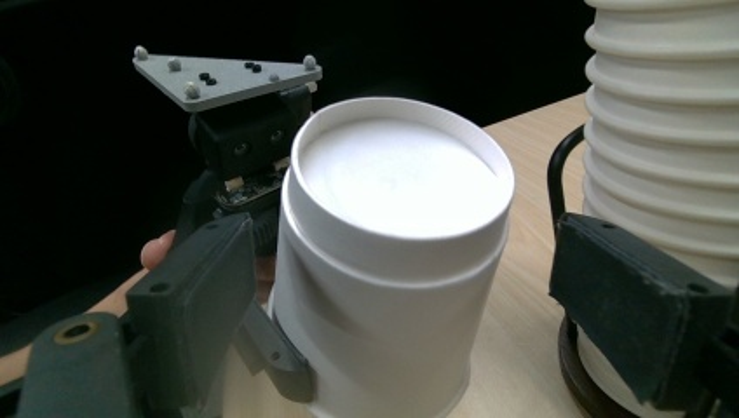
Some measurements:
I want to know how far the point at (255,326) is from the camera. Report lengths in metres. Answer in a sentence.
Seen from the camera, the point at (255,326) lies at a depth of 0.117 metres.

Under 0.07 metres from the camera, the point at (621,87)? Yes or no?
No.

